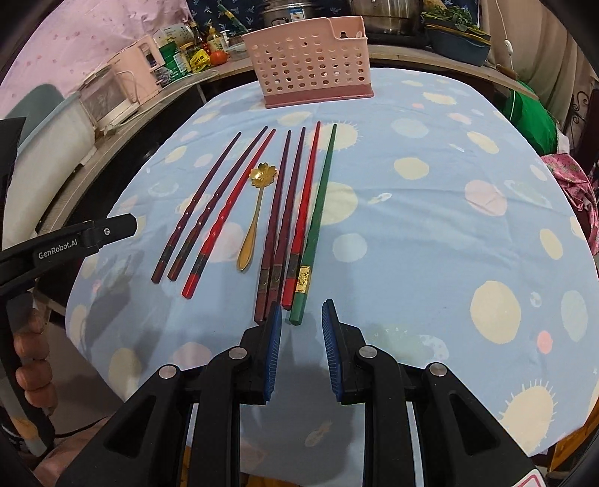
How much is the distance from the green chopstick located at (318, 220) to the pink holder located at (310, 64)?
1. 0.165 m
2. 0.443 m
3. 0.101 m
4. 0.270 m

4

How much is the distance from the surface at (270, 53) to the surface at (403, 152)?
1. 0.919 m
2. 0.135 m
3. 0.484 m
4. 0.255 m

4

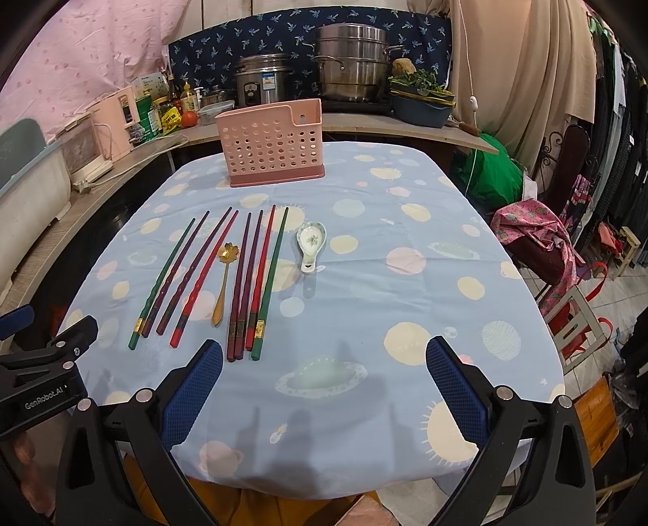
How much is the distance from the white ceramic spoon located at (311, 247) to the gold flower-headed spoon located at (224, 279)?
1. 0.114 m
2. 0.233 m
3. 0.475 m
4. 0.972 m

1

How much is the distance from the pink perforated utensil holder located at (271, 144) to the surface at (205, 244)?
1. 0.212 m
2. 0.109 m
3. 0.056 m
4. 0.414 m

1

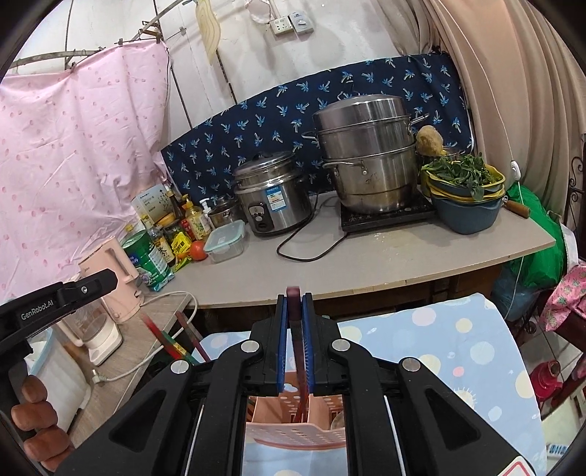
How much is the distance from the pink utensil basket located at (293, 432) to the surface at (346, 270)?
1. 0.235 m
2. 0.389 m

2

How much is the distance from the surface at (237, 58) to the dark red chopstick located at (296, 330)?
1. 1.180 m
2. 1.735 m
3. 0.803 m

1

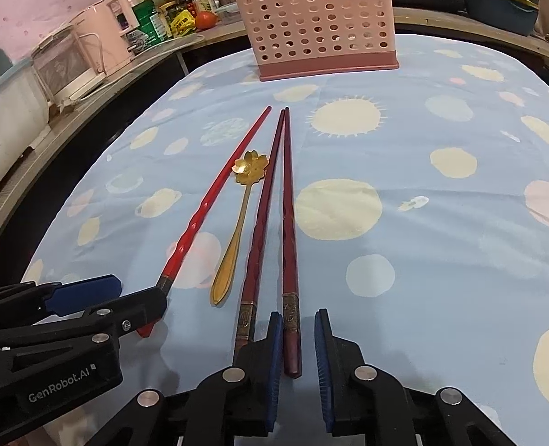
How much is the distance from the wooden counter located at (101, 90) to the surface at (168, 149)?
1. 0.813 m
2. 0.523 m
3. 0.337 m

3

How much is the distance from the surface at (120, 111) to the basket located at (320, 25)?
1. 0.803 m
2. 0.544 m

2

